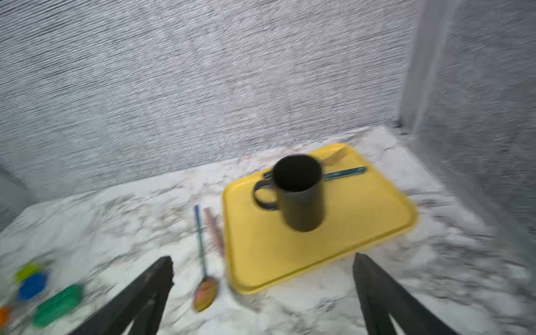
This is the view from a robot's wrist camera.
1. Is the gripper currently to the right of the spoon @ (205, 293), so that it must move left?
A) No
B) Yes
B)
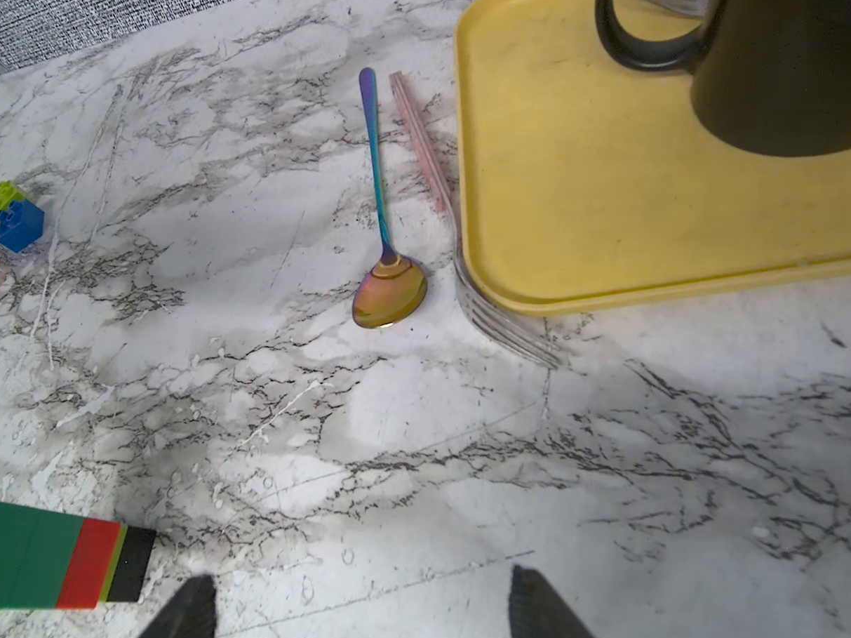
2. Is the gripper currently to the right of the fork @ (508, 328), so that it must move left?
A) No
B) Yes
A)
